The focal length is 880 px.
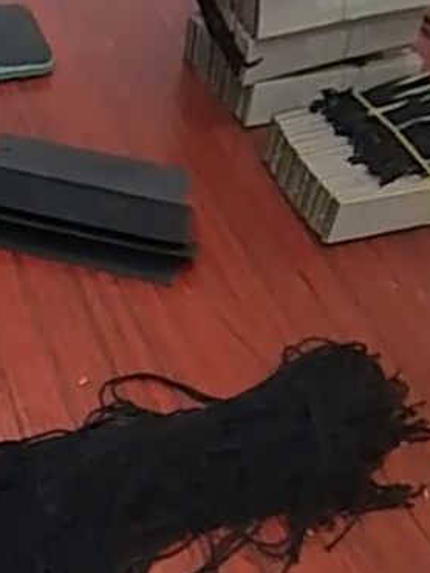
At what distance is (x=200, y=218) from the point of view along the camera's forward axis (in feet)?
1.726

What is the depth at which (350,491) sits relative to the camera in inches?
15.96

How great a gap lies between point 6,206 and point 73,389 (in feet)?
0.419

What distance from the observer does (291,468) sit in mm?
392

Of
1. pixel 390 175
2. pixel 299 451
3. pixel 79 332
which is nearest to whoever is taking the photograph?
pixel 299 451

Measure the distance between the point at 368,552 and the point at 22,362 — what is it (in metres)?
0.197

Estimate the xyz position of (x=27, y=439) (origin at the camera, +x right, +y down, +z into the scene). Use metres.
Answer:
(-0.088, 0.072, 0.405)

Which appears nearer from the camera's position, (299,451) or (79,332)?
(299,451)

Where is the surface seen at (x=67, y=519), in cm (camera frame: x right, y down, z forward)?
(-6.4, 10.1, 36.9)

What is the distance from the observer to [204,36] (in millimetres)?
634

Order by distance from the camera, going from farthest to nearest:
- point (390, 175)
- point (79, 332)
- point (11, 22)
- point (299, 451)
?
point (11, 22) → point (390, 175) → point (79, 332) → point (299, 451)

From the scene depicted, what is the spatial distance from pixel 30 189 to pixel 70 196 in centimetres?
2.4

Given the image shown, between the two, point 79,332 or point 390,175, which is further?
point 390,175

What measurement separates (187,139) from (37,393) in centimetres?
24.8

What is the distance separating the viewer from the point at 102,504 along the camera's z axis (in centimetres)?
37.6

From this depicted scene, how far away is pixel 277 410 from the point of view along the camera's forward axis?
405 millimetres

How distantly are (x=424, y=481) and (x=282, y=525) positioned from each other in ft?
0.263

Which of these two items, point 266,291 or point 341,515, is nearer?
point 341,515

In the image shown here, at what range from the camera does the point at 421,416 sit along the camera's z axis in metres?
0.455

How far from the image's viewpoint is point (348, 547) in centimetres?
39.7

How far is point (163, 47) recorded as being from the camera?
68.1 centimetres

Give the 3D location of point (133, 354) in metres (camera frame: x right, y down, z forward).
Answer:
(-0.042, 0.036, 0.459)
